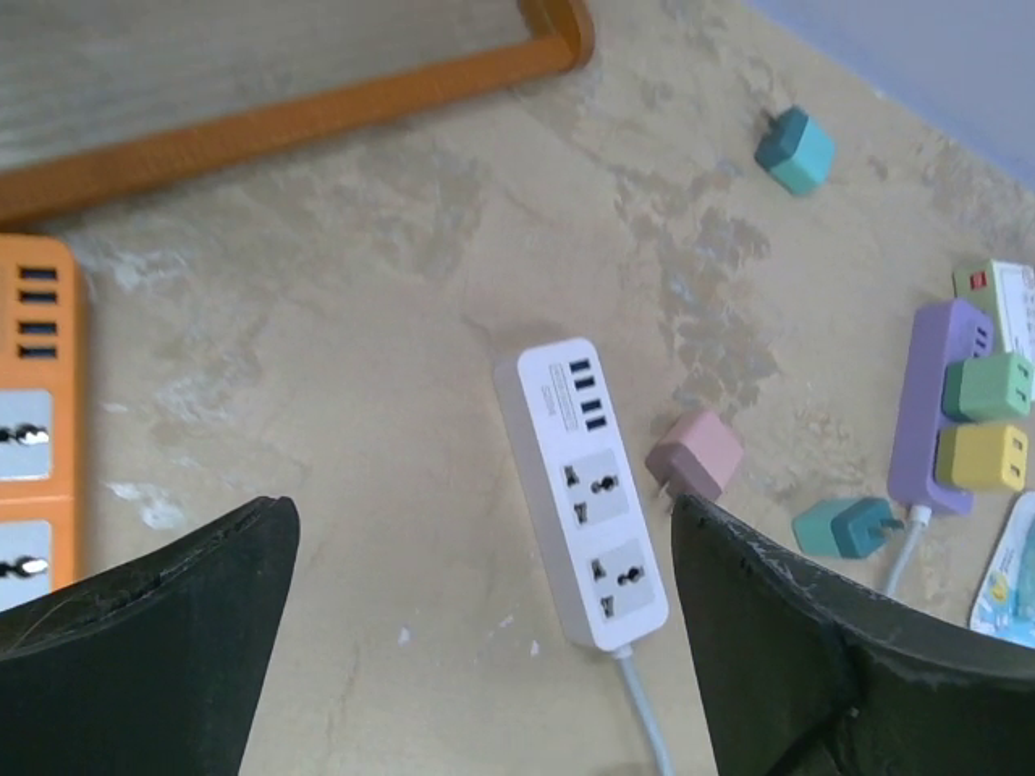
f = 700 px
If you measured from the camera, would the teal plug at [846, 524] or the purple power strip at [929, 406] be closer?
the teal plug

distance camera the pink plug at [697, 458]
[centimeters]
39 centimeters

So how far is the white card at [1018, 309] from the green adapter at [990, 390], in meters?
0.13 meters

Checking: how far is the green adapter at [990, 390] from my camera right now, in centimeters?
46 centimeters

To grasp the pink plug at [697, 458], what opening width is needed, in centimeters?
5 centimeters

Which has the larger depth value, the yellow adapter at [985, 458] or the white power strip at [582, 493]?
the yellow adapter

